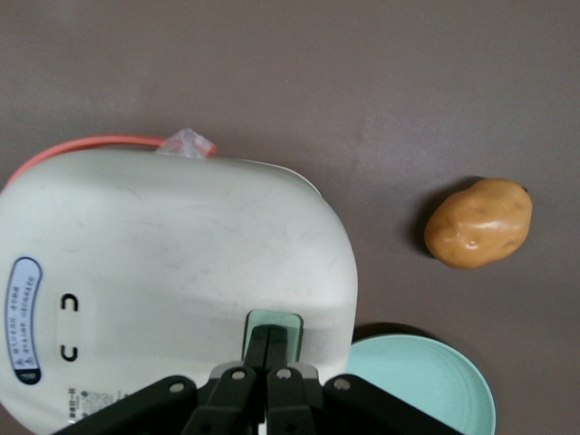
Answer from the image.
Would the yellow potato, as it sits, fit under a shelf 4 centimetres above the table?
no

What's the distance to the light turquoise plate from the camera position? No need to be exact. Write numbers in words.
thirty-five centimetres

